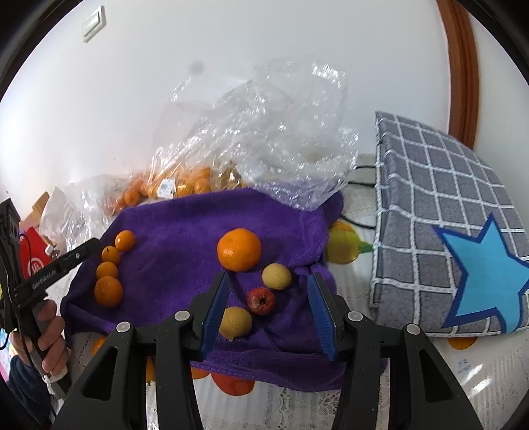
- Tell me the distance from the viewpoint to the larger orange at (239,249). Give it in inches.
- 7.1 in
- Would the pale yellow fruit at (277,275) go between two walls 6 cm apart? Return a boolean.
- True
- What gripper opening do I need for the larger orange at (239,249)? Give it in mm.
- 43 mm
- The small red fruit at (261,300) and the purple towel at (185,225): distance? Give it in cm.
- 18.4 cm
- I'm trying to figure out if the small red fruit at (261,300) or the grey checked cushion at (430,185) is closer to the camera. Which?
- The small red fruit
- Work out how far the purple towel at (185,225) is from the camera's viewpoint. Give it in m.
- 0.282 m
